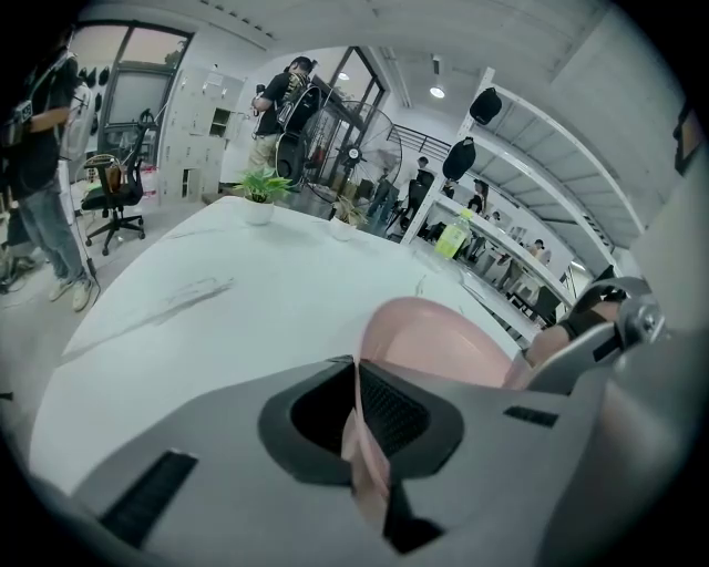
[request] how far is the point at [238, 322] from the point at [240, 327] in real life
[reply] 0.2 in
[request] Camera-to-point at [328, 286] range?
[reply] 8.4 in
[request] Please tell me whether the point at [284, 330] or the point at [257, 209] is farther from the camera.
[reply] the point at [257, 209]
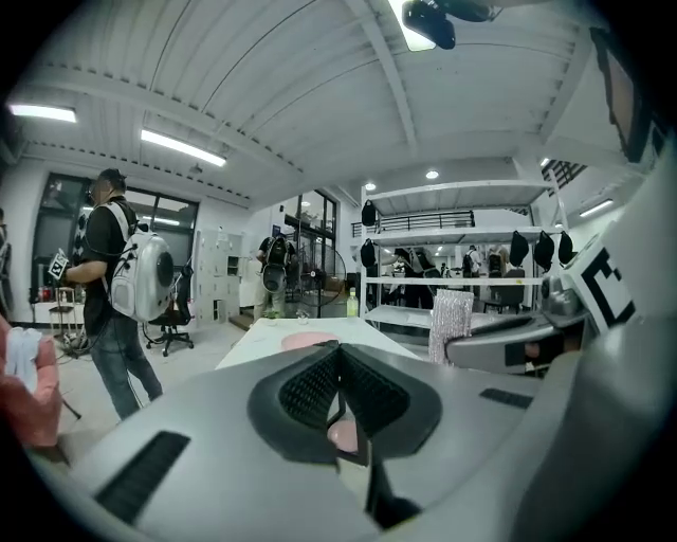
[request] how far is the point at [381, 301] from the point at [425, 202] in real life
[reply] 55.0 in
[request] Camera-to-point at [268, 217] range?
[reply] 165.5 in
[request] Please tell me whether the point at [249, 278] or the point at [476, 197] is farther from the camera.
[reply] the point at [249, 278]
